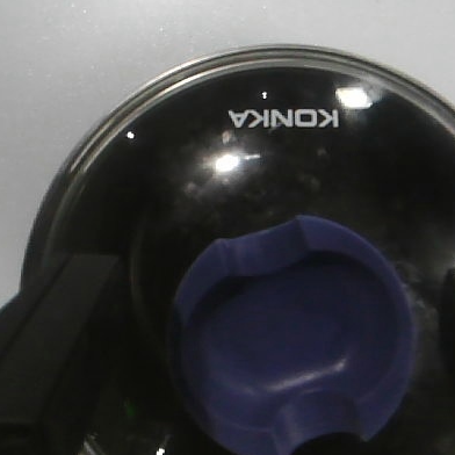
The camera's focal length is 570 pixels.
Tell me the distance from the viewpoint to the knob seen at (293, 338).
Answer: In this image, the depth of the knob seen at (293, 338) is roughly 0.146 m.
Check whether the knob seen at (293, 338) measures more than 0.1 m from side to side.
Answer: No
